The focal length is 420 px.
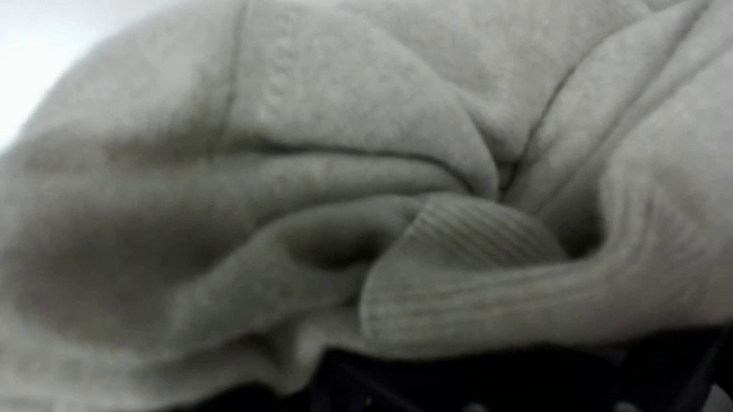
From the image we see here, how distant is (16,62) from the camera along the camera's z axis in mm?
140

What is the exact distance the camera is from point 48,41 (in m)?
0.14

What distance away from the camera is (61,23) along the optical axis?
0.14m

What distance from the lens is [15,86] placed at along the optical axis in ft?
0.47

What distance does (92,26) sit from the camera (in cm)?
13.5
